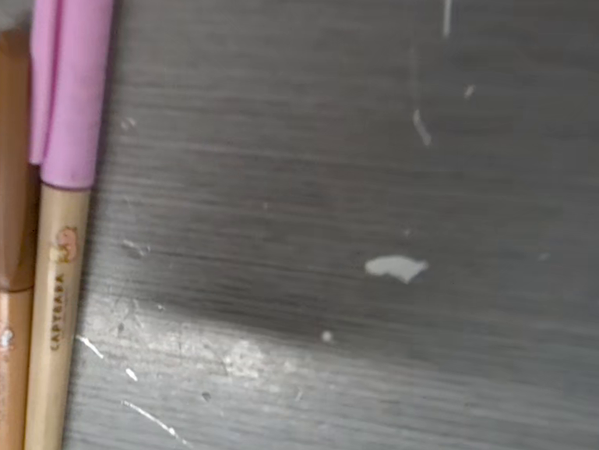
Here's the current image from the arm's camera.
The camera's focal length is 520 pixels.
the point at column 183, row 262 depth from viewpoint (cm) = 13
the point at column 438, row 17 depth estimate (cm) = 12
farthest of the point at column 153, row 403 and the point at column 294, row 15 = point at column 153, row 403
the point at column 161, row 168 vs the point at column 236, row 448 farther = point at column 236, row 448
